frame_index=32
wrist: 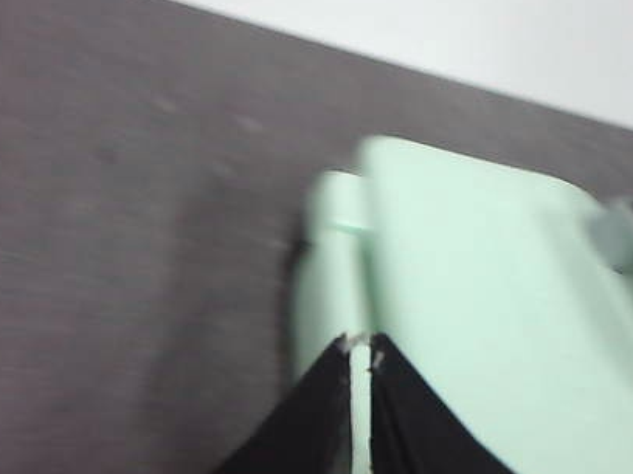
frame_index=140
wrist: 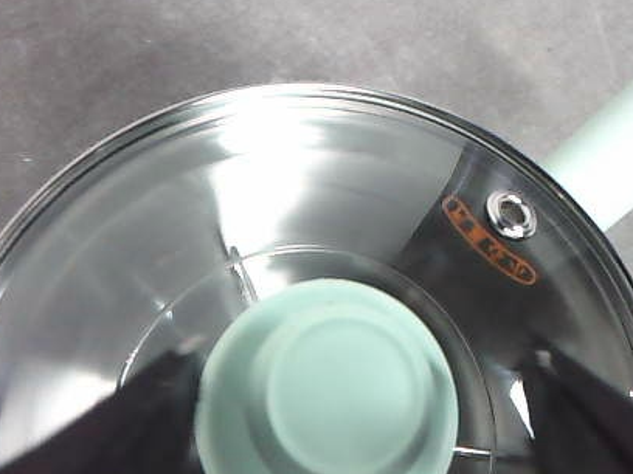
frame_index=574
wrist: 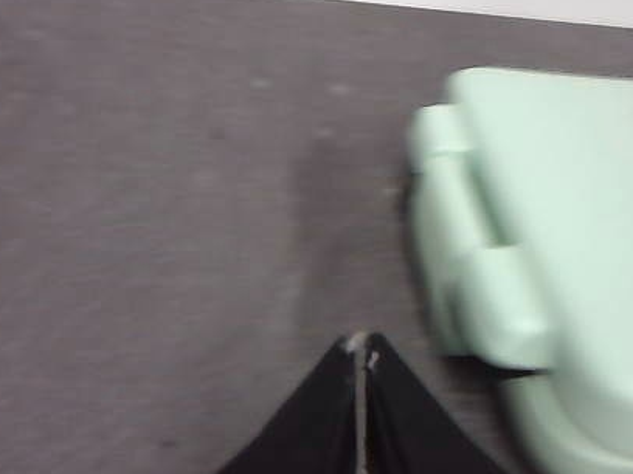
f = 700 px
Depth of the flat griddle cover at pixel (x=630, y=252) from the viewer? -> 287 mm.
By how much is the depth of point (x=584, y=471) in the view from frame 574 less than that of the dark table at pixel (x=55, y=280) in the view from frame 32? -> 112 mm.
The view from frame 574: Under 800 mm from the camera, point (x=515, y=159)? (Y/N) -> Y.
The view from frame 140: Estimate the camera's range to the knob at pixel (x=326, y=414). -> 111 mm.
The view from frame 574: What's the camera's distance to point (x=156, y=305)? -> 360 mm.
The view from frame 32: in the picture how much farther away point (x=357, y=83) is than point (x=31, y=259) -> 288 mm.
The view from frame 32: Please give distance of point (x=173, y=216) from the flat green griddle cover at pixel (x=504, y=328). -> 219 mm.
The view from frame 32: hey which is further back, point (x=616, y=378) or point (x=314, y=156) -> Point (x=314, y=156).
